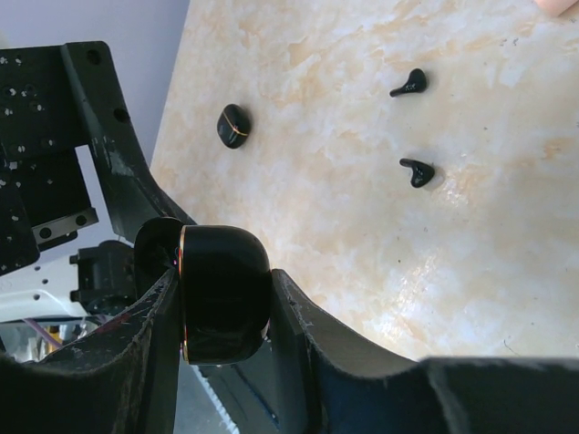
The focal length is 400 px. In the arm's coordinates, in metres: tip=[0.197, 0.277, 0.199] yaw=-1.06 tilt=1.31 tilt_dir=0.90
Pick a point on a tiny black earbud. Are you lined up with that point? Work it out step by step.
Tiny black earbud: at (414, 86)
Spot straight below the gripper: (468, 292)
Offset right in the image ≈ -0.010 m
Offset up in the image ≈ 0.149 m
Image right, in the arm's axes = (cos(yaw), sin(yaw)) = (cos(-1.06), sin(-1.06)) = (0.489, -0.872)
Image up, in the arm's axes = (-sin(yaw), cos(yaw)) = (0.872, 0.489)
Move = offset right × image right + offset up × image up = -0.010 × (0.489, -0.872) + 0.149 × (0.872, 0.489) = (0.125, 0.082) m
Goal = tip + move = (0.197, 0.277) + (0.125, 0.082) = (0.322, 0.359) m
Distance to move = √(0.125² + 0.082²) = 0.149 m
Lined up (within 0.02 m)? 0.149 ≥ 0.02, so no
